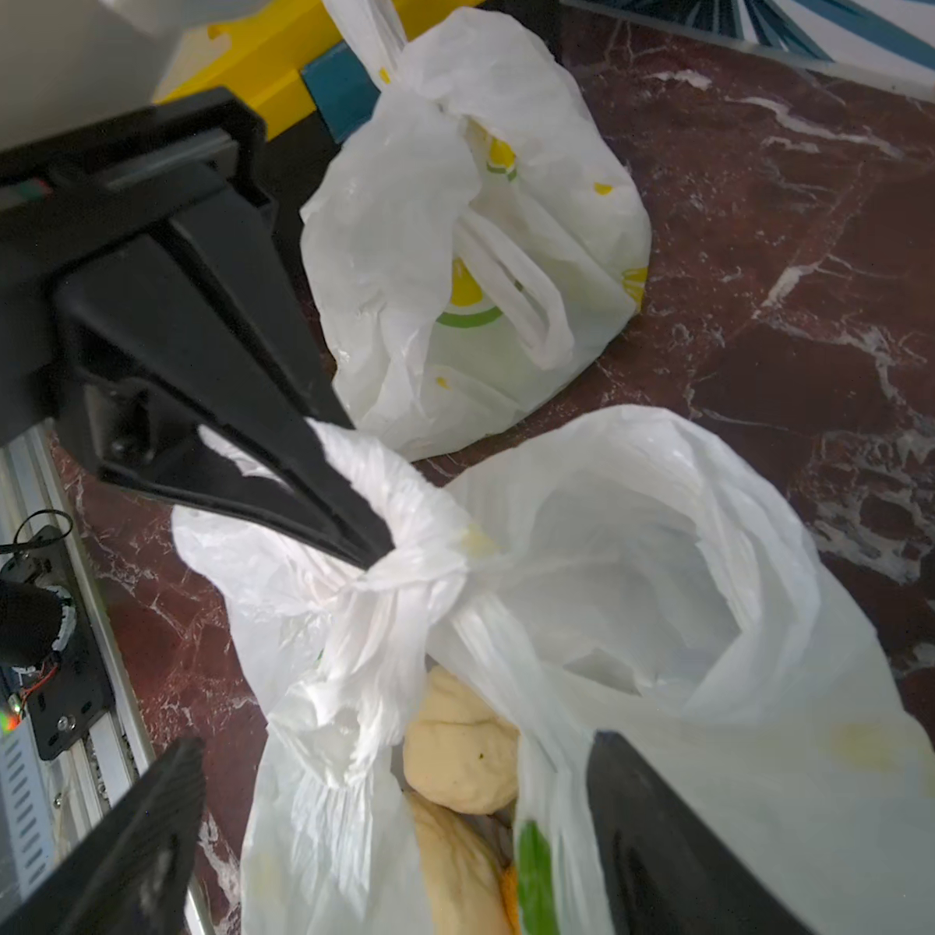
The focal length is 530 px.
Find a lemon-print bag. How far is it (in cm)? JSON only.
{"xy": [477, 225], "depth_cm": 29.0}
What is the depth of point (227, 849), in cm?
35.2
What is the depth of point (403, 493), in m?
0.109
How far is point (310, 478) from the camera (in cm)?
10.9
